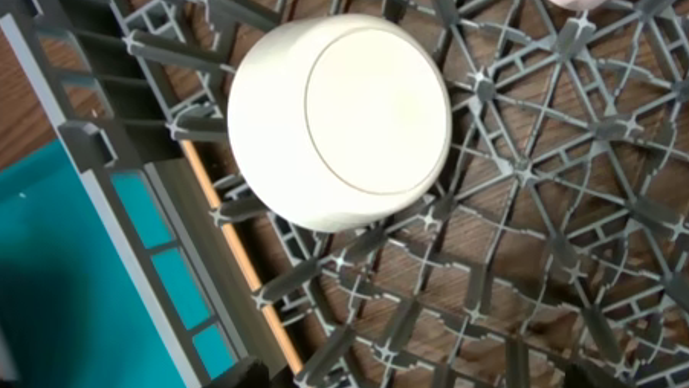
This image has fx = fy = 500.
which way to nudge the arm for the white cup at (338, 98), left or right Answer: Left.
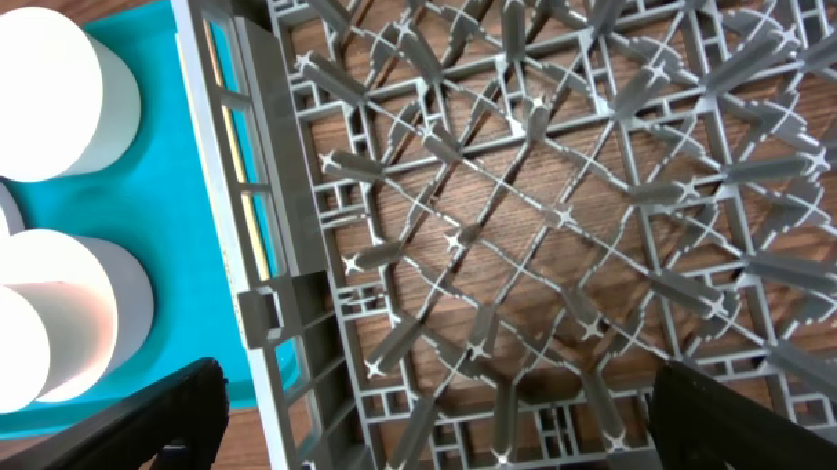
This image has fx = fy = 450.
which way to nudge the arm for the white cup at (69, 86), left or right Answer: Left.
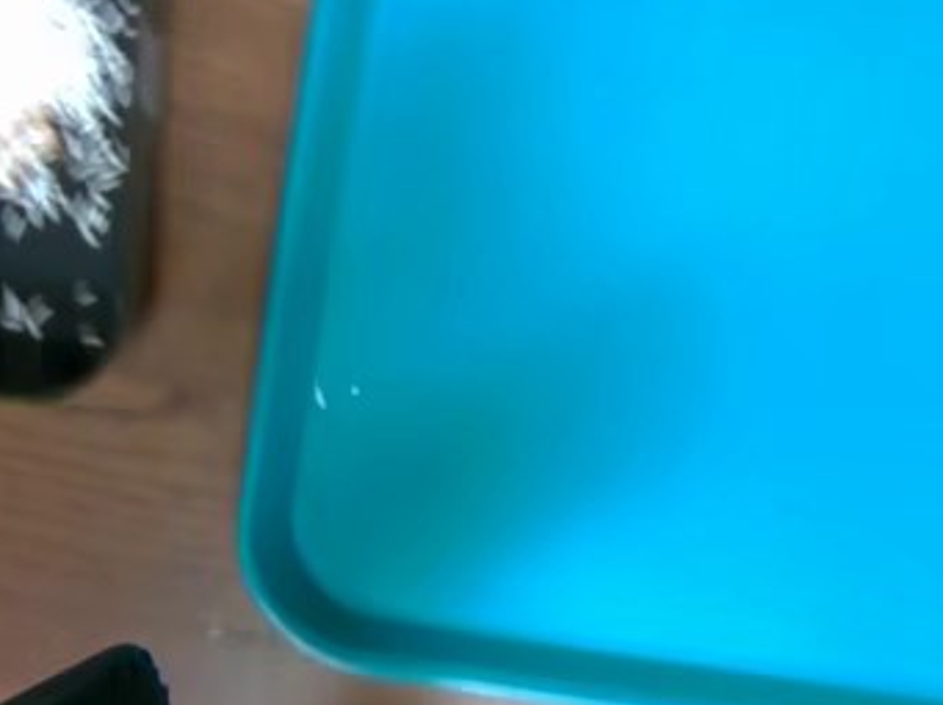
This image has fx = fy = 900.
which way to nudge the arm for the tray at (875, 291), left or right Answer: Right.
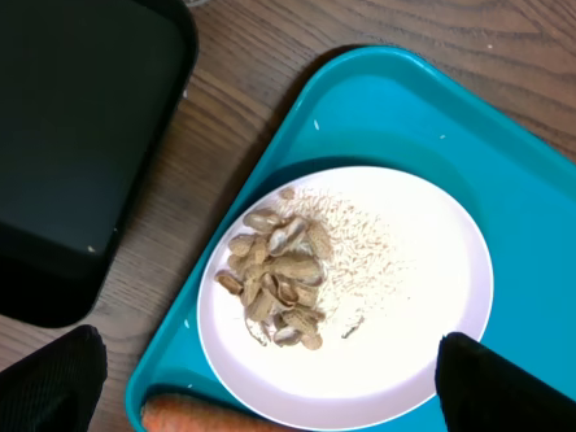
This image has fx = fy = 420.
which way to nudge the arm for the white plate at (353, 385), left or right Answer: Right.
